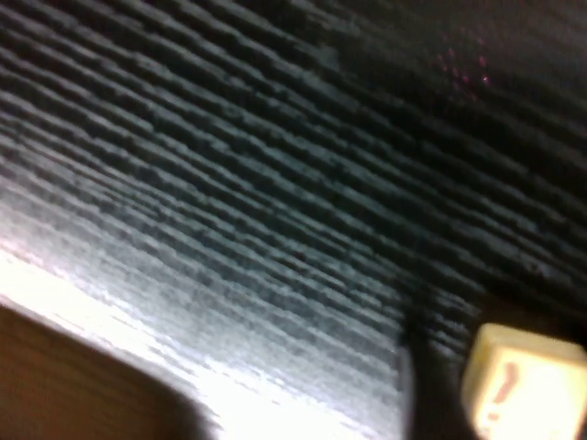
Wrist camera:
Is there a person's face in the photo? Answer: No, there is no face in the photo.
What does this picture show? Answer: It is a close-up of a dark, streaky, grained surface with a glare along its lower left and a small pale block with a reddish mark in the bottom right corner.
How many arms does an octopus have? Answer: An octopus has eight arms.
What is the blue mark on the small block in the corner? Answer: The mark is reddish, not blue.
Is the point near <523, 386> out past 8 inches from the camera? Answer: no
